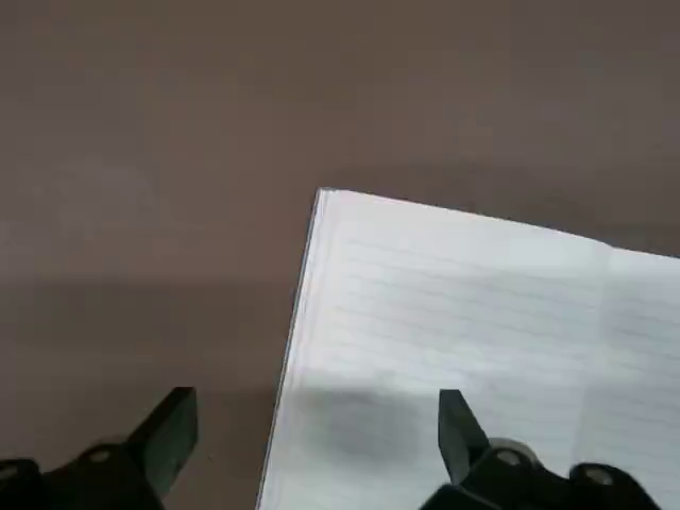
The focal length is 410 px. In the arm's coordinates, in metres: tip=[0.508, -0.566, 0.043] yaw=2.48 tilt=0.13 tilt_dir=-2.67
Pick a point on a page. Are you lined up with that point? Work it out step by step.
Page: at (468, 319)
Going straight down, the gripper lands at: (321, 364)
Gap right in the picture: about 0.070 m
Gap up in the picture: about 0.022 m
Picture right, in the arm's axes = (cos(yaw), sin(yaw)) = (cos(2.48), sin(2.48)) = (-0.789, 0.614)
Picture up, in the arm's axes = (-sin(yaw), cos(yaw)) = (-0.614, -0.789)
Move = gap right * picture right + gap up * picture up = 0.070 * (-0.789, 0.614) + 0.022 * (-0.614, -0.789) = (-0.069, 0.026) m
Goal = tip + move = (0.508, -0.566) + (-0.069, 0.026) = (0.439, -0.540) m
Length of the move = sqrt((-0.069)^2 + 0.026^2) = 0.074 m
Lined up (within 0.02 m)? 0.074 >= 0.02, so no
